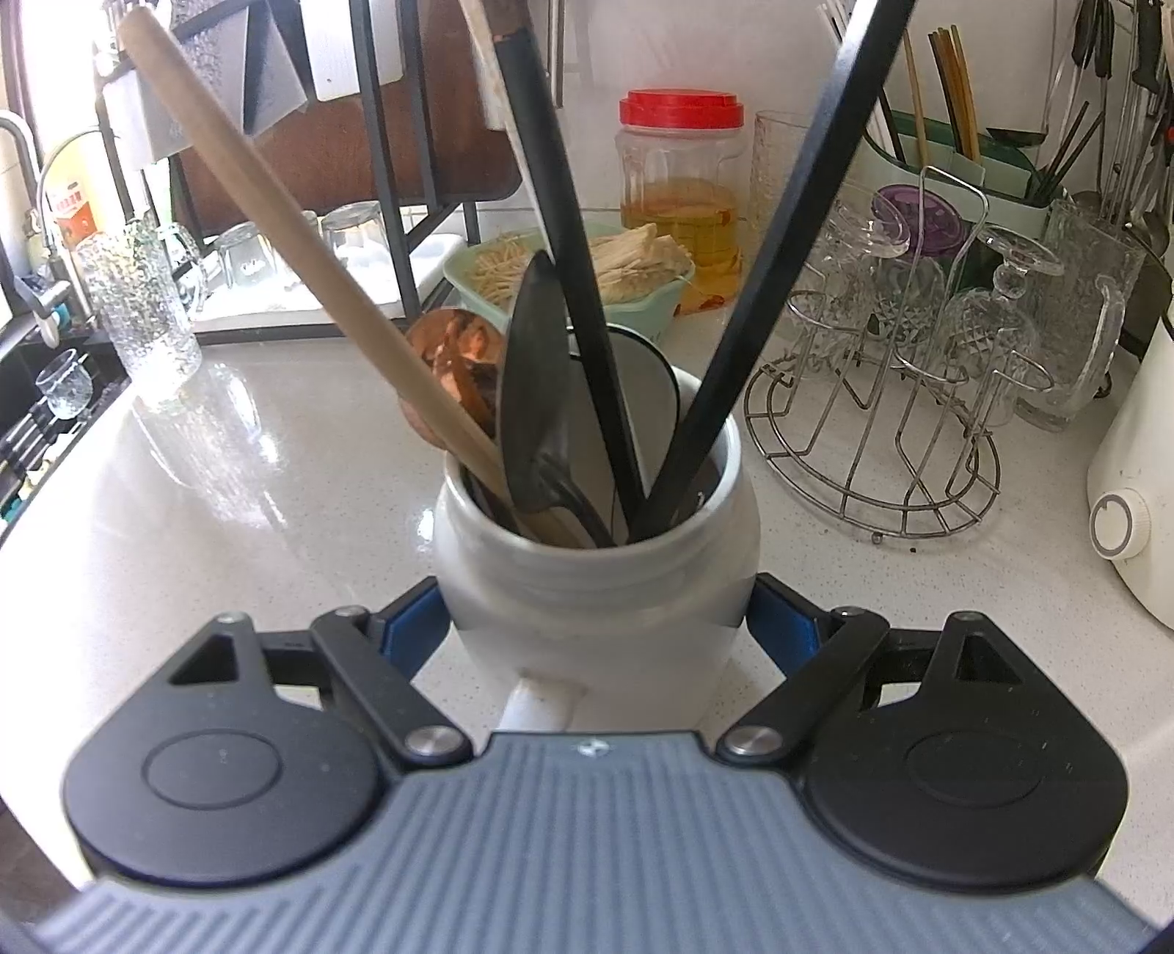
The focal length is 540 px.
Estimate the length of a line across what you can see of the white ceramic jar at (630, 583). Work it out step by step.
Real size ≈ 6.4 cm
Opposite edges: (448, 608), (757, 567)
Apparent size = √((757 - 448)² + (608 - 567)²) = 312 px
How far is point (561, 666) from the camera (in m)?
0.098
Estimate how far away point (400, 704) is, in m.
0.061
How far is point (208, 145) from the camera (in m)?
0.050
